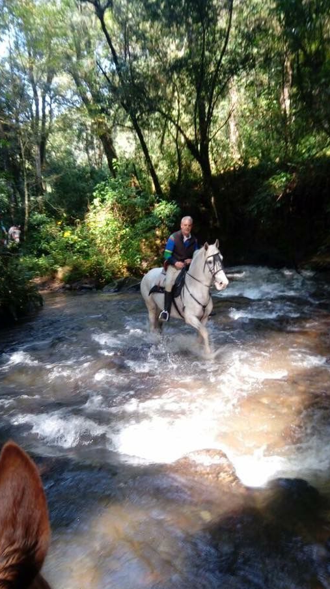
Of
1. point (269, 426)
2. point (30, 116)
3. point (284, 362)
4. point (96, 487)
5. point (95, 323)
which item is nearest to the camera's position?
point (96, 487)

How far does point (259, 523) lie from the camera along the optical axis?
260 centimetres

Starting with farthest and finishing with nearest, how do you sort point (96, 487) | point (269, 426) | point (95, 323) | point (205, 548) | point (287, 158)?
point (287, 158)
point (95, 323)
point (269, 426)
point (96, 487)
point (205, 548)

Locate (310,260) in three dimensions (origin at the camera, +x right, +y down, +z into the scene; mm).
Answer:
(5406, -1279, 12221)

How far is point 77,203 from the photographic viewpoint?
19.9 meters

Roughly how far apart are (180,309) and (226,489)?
393 centimetres

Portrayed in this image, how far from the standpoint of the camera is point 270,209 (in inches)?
506

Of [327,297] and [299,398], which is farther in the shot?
[327,297]

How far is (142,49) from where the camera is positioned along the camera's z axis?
45.8 ft

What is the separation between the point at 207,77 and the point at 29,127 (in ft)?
33.4

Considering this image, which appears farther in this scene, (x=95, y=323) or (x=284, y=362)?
(x=95, y=323)

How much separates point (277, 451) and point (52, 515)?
7.48 feet

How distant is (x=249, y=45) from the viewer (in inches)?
500

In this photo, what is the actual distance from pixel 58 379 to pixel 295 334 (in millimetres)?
4845

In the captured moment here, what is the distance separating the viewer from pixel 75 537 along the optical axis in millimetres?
2602

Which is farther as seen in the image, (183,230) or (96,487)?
(183,230)

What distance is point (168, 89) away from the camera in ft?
48.1

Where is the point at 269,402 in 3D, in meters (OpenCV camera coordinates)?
(1.41, 1.46, 4.39)

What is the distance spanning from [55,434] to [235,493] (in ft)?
7.65

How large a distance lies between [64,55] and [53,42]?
40.8 inches

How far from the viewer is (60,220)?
1831 centimetres

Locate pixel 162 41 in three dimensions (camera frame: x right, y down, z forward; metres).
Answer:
(-0.10, -10.31, 13.63)

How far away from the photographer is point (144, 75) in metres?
14.2
